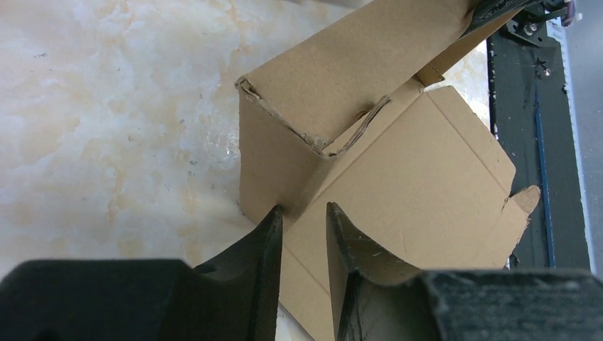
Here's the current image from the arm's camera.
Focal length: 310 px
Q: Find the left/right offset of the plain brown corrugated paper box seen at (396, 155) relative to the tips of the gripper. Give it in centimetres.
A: right: 7.4
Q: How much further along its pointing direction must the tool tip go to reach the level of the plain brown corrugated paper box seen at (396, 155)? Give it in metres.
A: 0.092
